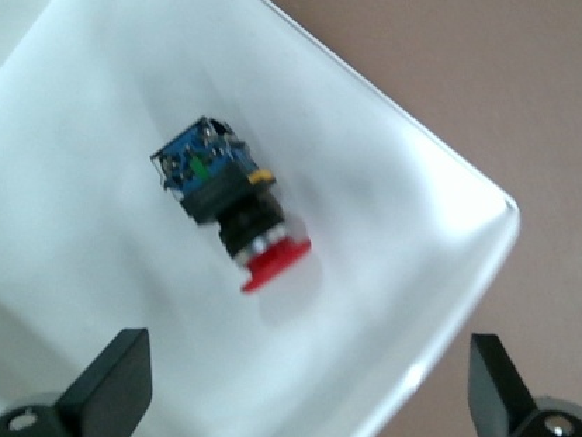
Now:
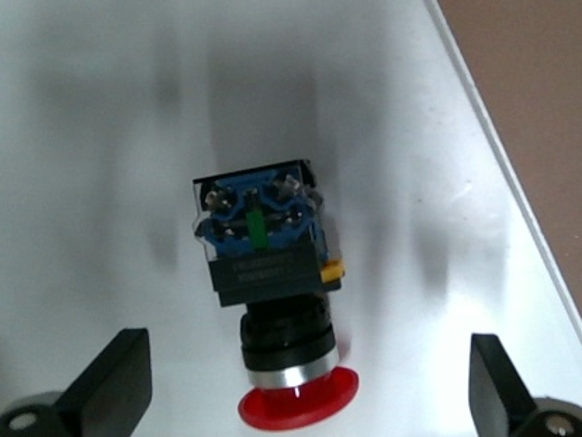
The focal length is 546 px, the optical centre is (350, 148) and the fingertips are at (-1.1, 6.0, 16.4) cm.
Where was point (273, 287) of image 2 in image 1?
[222, 198]
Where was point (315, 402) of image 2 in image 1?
[284, 255]
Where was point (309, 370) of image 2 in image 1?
[266, 235]
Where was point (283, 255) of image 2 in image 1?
[220, 177]
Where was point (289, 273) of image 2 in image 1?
[229, 186]
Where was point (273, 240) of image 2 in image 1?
[211, 171]
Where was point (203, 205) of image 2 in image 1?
[162, 170]
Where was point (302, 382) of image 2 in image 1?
[266, 245]
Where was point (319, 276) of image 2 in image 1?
[248, 180]
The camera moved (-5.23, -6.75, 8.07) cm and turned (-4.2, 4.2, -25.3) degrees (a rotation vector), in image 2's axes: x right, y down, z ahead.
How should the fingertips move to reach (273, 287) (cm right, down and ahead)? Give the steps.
Match in image 1: (222, 198)
Lens distortion: small
Corrected for the turn = (222, 198) rotated by (4.2, -4.2, 25.3) degrees = (180, 90)
Disparity in y = 90 − 287 = -197 px
Pixels from centre = 90 − 148 = -58 px
Depth = (focal length × move down − pixels from centre × move ahead) ÷ disparity = (546 × (-6.75) − (-58) × 8.07) ÷ (-197) = (-3685.5 − (-468.06)) ÷ (-197) = -3217.44 ÷ (-197) = 16.3 cm
Right of the camera = (x − centre x) × depth ÷ focal length = (273 − 350) × 16.3 ÷ 546 = -2.3 cm
Down from the camera = (y − centre y) × depth ÷ focal length = (287 − 148) × 16.3 ÷ 546 = 4.1 cm
Offset = (right, down, depth) − fingertips = (-2.3, 4.1, 16.3) − (-1.1, 6.0, 16.4) = (-1.2, -1.9, -0.1) cm
Would closing now pinch that exact spot? no
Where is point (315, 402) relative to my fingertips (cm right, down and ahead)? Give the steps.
Match in image 1: (284, 255)
Lens distortion: small
Corrected for the turn = (284, 255) rotated by (4.2, -4.2, 25.3) degrees = (214, 169)
Disparity in y = 169 − 402 = -233 px
Pixels from centre = 169 − 148 = 21 px
Depth = (focal length × move down − pixels from centre × move ahead) ÷ disparity = (546 × (-6.75) − 21 × 8.07) ÷ (-233) = (-3685.5 − 169.47) ÷ (-233) = -3854.97 ÷ (-233) = 16.5 cm
Right of the camera = (x − centre x) × depth ÷ focal length = (315 − 350) × 16.5 ÷ 546 = -1.1 cm
Down from the camera = (y − centre y) × depth ÷ focal length = (402 − 148) × 16.5 ÷ 546 = 7.7 cm
Offset = (right, down, depth) − fingertips = (-1.1, 7.7, 16.5) − (-1.1, 6.0, 16.4) = (0.0, 1.7, 0.1) cm
Would closing now pinch that exact spot? no
